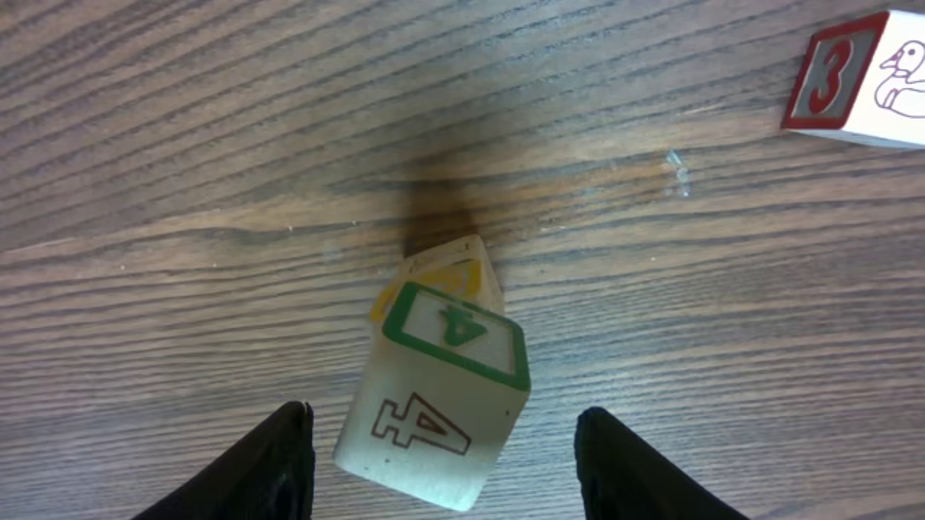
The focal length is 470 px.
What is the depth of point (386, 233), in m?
0.170
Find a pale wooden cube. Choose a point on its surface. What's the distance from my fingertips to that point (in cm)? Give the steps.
Where the fingertips would meet: pixel (457, 430), depth ≈ 9.5 cm
Pale wooden cube: pixel (444, 387), depth ≈ 8.2 cm
Forward = object depth - fingertip depth = 8.2 - 9.5 = -1.3 cm
Right of the fingertips ≈ -0.2 cm
Down from the fingertips ≈ -1.2 cm
Total distance = √(forward² + right² + down²) = √((-1.3)² + (-0.2)² + (-1.2)²) = 1.8 cm
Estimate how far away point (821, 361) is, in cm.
17.2
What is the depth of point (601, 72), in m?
0.150
